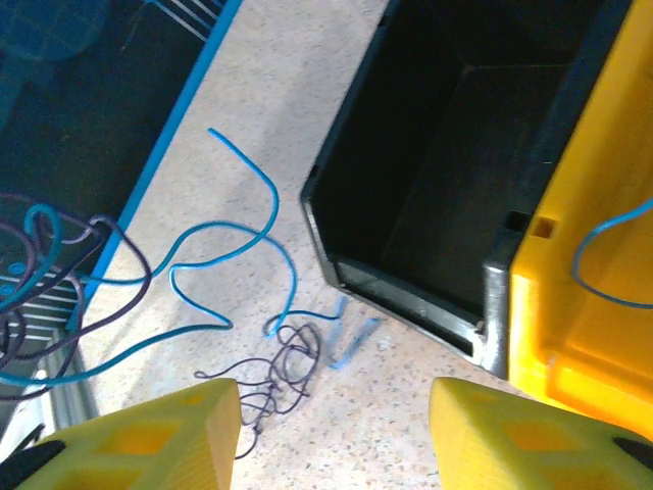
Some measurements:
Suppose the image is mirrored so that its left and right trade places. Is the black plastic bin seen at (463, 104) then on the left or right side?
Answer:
Left.
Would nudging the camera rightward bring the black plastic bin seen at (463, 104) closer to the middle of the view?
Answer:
Yes.
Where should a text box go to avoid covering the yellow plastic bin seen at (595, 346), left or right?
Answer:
Left.
